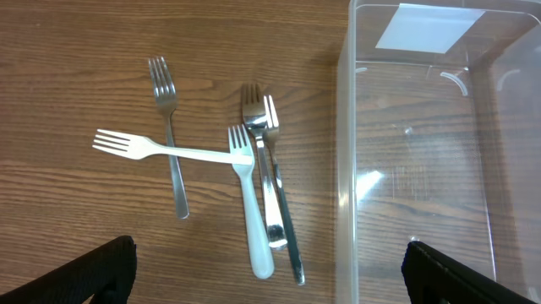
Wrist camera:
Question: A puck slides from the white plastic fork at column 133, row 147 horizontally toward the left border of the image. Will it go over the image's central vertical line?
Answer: no

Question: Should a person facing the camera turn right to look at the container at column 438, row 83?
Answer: no

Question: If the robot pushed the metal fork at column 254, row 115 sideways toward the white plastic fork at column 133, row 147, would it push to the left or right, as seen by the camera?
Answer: left

